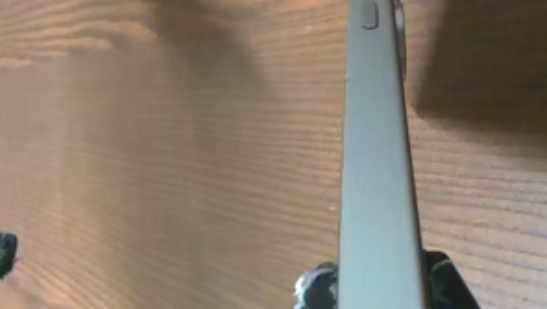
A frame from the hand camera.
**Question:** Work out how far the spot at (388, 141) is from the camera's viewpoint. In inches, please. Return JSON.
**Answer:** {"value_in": 3.6}

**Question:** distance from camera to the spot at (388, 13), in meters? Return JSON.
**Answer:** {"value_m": 0.115}

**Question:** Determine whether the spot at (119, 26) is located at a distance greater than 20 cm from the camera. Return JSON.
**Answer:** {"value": true}

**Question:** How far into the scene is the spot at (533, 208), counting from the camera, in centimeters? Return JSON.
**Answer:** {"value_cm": 17.1}

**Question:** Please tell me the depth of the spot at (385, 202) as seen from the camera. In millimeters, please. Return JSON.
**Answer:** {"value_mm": 85}

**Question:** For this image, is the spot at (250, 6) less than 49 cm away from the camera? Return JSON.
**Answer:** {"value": true}

